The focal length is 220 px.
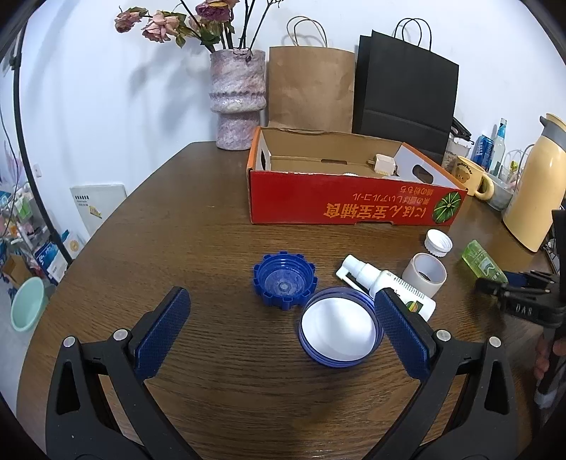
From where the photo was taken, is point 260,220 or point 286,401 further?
point 260,220

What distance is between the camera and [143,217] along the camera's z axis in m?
0.260

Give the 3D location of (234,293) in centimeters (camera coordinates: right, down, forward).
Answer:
(-4.1, 6.1, 18.1)

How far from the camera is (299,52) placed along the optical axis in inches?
14.97

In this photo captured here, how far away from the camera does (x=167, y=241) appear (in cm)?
22.7

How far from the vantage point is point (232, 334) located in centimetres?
14.9

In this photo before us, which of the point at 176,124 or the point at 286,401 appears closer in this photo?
the point at 286,401

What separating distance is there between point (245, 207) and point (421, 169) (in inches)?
13.21

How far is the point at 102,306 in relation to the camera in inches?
5.74

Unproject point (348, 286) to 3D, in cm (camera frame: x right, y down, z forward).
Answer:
(6.3, 5.8, 19.1)

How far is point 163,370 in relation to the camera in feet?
0.379

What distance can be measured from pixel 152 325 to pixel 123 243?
20.7cm

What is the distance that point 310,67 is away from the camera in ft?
1.302

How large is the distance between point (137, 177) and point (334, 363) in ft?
2.603

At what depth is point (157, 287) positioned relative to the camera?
17.6cm

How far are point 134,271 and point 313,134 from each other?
38.5 cm

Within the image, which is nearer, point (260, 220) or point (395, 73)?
point (260, 220)

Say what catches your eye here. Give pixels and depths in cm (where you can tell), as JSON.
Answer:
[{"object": "round wooden bench", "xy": [198, 219], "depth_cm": 26.2}, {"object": "ribbed white cap", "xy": [439, 242], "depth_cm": 22.4}, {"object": "white liner", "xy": [340, 327], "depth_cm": 15.4}, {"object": "red cardboard box", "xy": [354, 198], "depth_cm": 24.0}, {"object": "notched dark-blue cap", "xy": [284, 280], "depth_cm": 18.7}, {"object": "white spray bottle", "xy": [386, 283]}]
